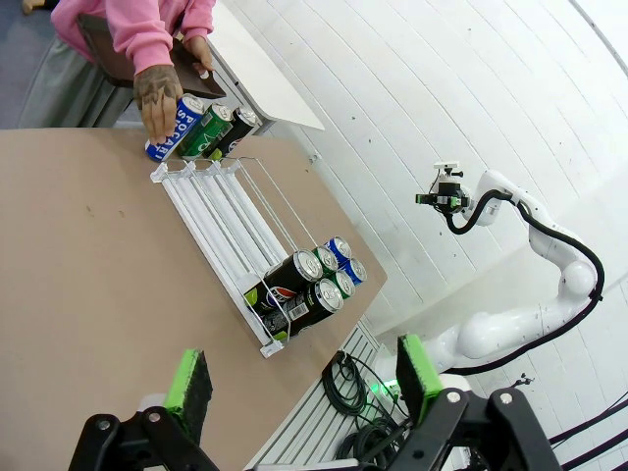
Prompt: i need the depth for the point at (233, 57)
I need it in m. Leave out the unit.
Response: 1.33

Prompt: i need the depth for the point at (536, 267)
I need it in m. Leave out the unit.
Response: 1.79

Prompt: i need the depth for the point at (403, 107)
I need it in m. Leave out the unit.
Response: 1.97

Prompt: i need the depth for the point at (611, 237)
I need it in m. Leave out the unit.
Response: 1.57

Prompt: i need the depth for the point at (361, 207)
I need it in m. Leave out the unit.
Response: 2.19

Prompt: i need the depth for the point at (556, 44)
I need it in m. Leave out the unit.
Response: 1.51

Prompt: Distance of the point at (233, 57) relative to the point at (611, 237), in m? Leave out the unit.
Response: 2.24

